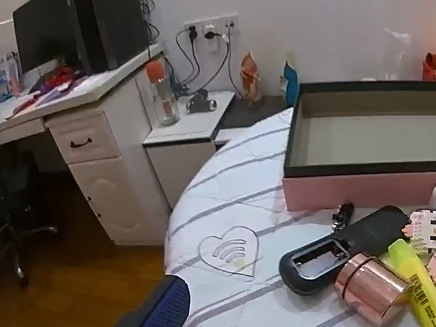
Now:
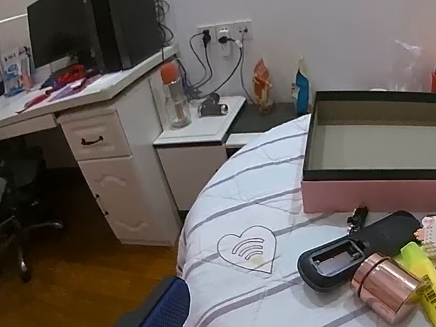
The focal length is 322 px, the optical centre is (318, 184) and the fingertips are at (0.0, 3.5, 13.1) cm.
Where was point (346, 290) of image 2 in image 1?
[330, 293]
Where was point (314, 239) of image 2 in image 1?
[297, 239]
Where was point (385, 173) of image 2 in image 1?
[372, 166]
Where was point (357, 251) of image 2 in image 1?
[341, 251]
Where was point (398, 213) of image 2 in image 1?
[386, 209]
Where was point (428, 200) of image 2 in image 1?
[417, 194]
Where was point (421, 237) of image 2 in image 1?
[410, 233]
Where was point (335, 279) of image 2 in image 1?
[317, 282]
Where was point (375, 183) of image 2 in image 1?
[362, 178]
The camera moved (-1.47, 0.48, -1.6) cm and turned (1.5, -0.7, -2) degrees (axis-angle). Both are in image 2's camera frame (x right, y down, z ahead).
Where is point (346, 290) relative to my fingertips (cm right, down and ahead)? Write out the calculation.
Same point in image 1: (330, 293)
Lens distortion: small
Corrected for the turn = (330, 293) rotated by (-1.5, 0.7, 2) degrees = (330, 303)
Parallax in x = 330 - 346 = -16 px
Pixels from centre = 330 - 318 = 12 px
Depth = (focal length × move right - pixels from centre × move ahead) / parallax = (322 × (-1.47) - 12 × (-1.6)) / (-16) = (-473.34 - (-19.2)) / (-16) = -454.14 / (-16) = 28.4 cm
Right of the camera ≈ 2.5 cm
Down from the camera ≈ 9.7 cm
From the fingertips = (right, down, depth) - fingertips = (2.5, 9.7, 28.4) - (0.0, 3.5, 13.1) = (2.5, 6.2, 15.3) cm
Between the fingers? no
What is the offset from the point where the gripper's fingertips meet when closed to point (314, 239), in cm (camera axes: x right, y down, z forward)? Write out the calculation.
Same point in image 1: (297, 239)
Lens distortion: small
Corrected for the turn = (297, 239) rotated by (-1.5, 0.7, 2) degrees = (299, 247)
Parallax in x = 299 - 314 = -15 px
Pixels from centre = 299 - 318 = -19 px
Depth = (focal length × move right - pixels from centre × move ahead) / parallax = (322 × (-1.47) - (-19) × (-1.6)) / (-15) = (-473.34 - 30.4) / (-15) = -503.74 / (-15) = 33.6 cm
Right of the camera = (x - centre x) × depth / focal length = (314 - 318) × 33.6 / 322 = -0.4 cm
Down from the camera = (y - centre y) × depth / focal length = (239 - 184) × 33.6 / 322 = 5.7 cm
From the fingertips = (right, down, depth) - fingertips = (-0.4, 5.7, 33.6) - (0.0, 3.5, 13.1) = (-0.4, 2.2, 20.5) cm
Between the fingers? no
